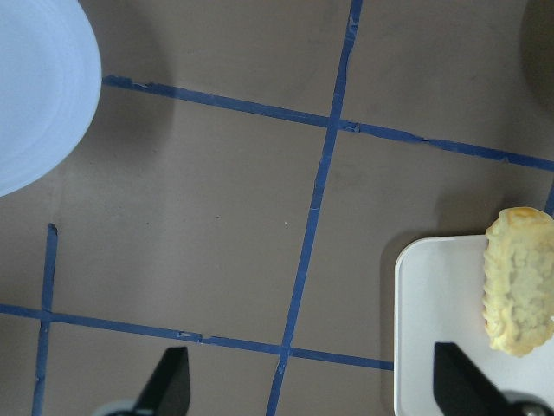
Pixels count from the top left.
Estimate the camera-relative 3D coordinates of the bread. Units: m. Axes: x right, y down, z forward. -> (0.224, 0.085, 0.375)
